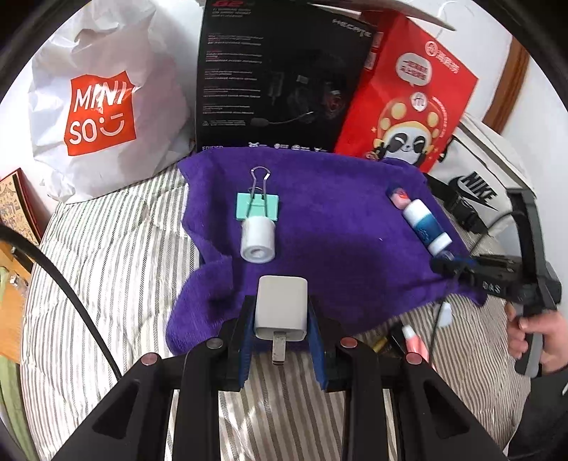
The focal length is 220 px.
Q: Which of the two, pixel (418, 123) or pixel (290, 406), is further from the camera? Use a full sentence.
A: Of the pair pixel (418, 123) and pixel (290, 406), the one farther out is pixel (418, 123).
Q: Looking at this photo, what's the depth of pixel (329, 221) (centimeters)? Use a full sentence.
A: Pixel (329, 221) sits 24.2 centimeters from the camera.
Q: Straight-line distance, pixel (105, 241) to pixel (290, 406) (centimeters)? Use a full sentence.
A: The estimated distance from pixel (290, 406) to pixel (105, 241) is 23.7 centimeters.
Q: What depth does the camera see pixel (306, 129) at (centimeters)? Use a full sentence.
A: From the lens, pixel (306, 129) is about 27.5 centimeters away.
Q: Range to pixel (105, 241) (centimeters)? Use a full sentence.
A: Relative to the camera, pixel (105, 241) sits at a depth of 17.9 centimeters.
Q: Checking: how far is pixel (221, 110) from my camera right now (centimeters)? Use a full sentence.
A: Pixel (221, 110) appears at a camera distance of 22.7 centimeters.
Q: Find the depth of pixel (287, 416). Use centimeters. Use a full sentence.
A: Pixel (287, 416) lies at roughly 12.6 centimeters from the camera.
